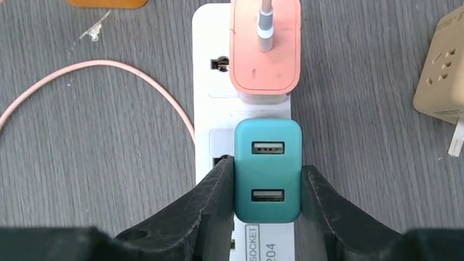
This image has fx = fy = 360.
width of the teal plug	25 millimetres.
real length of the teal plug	39 millimetres.
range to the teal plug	134 millimetres.
